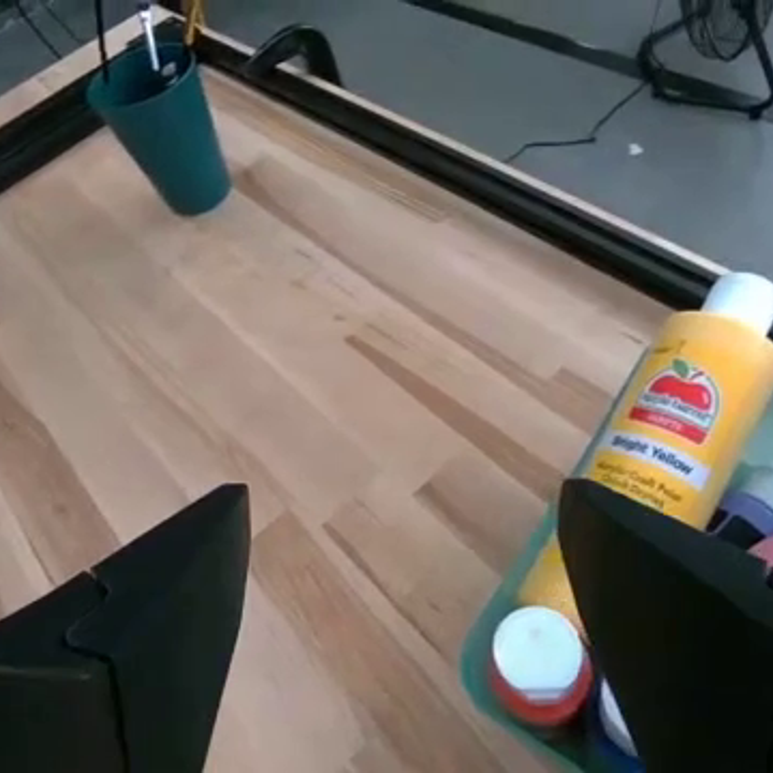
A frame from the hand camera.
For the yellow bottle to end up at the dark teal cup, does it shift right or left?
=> Left
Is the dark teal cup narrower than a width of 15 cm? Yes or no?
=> Yes
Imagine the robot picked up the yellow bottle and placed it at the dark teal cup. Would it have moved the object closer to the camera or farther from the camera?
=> Farther
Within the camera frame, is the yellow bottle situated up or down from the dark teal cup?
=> Down
